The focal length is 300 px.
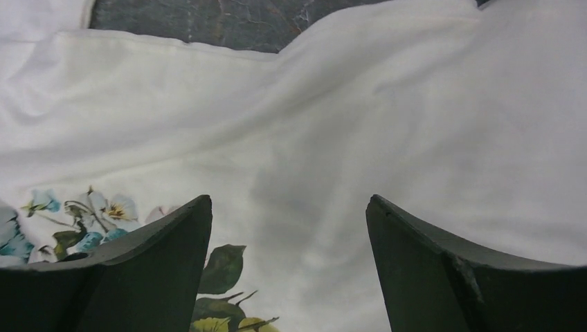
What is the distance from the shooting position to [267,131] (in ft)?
0.623

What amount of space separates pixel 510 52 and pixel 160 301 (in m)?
0.227

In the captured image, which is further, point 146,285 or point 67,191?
point 67,191

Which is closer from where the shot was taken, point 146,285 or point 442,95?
point 146,285

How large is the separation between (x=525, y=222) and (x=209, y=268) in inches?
7.94

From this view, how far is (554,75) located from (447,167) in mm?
86

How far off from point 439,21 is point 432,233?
151mm

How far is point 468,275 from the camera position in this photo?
0.208 ft

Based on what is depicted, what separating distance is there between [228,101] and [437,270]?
0.154 m

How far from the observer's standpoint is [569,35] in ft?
0.595

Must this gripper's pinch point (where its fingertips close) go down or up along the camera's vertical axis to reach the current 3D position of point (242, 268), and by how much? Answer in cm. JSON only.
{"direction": "down", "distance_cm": 4.9}

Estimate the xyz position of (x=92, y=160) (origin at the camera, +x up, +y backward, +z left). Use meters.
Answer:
(0.005, -0.194, 0.130)

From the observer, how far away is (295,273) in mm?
192

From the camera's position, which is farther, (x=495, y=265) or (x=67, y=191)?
(x=67, y=191)

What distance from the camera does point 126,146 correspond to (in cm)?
19.3

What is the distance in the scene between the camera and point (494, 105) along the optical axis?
0.184 m

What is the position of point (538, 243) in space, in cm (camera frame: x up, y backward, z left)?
(-4.7, -18.5, -15.3)

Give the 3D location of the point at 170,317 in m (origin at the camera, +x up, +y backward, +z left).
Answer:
(-0.049, -0.097, 0.040)

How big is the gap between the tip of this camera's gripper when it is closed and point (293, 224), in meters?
0.046

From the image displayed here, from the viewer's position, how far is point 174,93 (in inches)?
7.54

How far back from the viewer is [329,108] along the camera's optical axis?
0.188 meters

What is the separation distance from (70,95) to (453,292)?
0.234m

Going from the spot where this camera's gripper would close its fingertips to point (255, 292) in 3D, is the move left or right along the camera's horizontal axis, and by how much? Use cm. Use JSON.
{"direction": "left", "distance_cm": 2.2}

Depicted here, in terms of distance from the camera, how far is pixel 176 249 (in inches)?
4.01

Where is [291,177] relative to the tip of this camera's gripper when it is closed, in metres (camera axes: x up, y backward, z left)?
(0.010, -0.041, -0.001)
